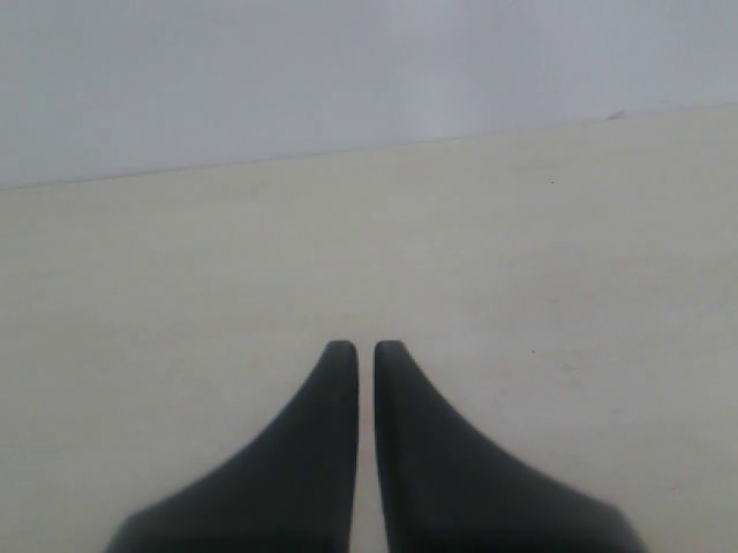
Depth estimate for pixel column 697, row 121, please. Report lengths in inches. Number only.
26.1
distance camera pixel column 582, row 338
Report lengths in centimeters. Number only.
38.7
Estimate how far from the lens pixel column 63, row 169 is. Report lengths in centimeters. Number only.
57.7
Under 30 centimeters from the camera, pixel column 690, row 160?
No
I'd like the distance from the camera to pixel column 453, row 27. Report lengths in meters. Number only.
0.545
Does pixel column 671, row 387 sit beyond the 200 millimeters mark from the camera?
Yes
